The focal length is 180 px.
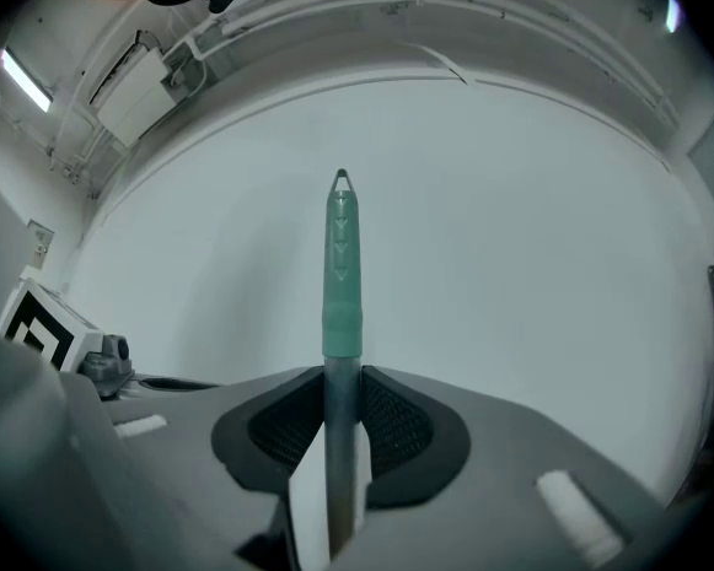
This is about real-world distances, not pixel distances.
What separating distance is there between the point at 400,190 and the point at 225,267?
357 mm

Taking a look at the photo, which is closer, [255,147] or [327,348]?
[327,348]

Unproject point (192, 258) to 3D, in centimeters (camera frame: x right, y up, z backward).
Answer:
(-37.6, 6.0, -33.5)

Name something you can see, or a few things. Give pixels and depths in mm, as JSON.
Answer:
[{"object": "green grip", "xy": [342, 274], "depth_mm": 96}]

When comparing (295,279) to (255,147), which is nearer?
(295,279)

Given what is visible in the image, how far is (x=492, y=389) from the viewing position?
0.20 metres

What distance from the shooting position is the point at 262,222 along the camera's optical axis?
32.7cm

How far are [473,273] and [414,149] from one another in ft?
0.95

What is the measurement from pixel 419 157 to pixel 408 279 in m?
0.27

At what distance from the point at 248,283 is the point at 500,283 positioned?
0.40 meters

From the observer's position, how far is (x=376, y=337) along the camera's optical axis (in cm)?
24.1

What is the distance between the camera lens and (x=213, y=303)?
293 mm

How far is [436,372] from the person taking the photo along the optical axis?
0.22 meters

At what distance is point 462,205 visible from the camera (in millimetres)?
280

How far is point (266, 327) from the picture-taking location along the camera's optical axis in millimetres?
266

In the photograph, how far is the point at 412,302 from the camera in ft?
0.81

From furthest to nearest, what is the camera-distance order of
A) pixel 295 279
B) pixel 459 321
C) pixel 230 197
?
1. pixel 230 197
2. pixel 295 279
3. pixel 459 321

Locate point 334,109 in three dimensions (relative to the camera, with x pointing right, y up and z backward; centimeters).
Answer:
(-6.1, 52.7, -42.6)
